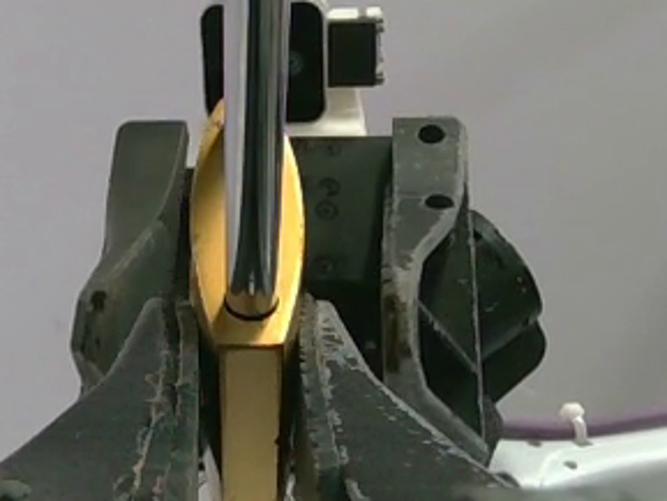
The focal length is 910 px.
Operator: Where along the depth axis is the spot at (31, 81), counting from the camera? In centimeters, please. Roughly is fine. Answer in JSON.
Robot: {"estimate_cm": 69}
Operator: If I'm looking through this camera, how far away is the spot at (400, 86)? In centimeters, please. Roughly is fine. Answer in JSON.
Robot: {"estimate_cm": 71}
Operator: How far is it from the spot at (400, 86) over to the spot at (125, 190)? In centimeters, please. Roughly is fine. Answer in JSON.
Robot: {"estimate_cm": 49}
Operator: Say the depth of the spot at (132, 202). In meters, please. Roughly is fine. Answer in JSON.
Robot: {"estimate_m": 0.25}
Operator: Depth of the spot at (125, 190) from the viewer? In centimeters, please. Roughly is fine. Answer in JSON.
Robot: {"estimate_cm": 25}
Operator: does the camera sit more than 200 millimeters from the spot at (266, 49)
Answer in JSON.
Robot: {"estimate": false}
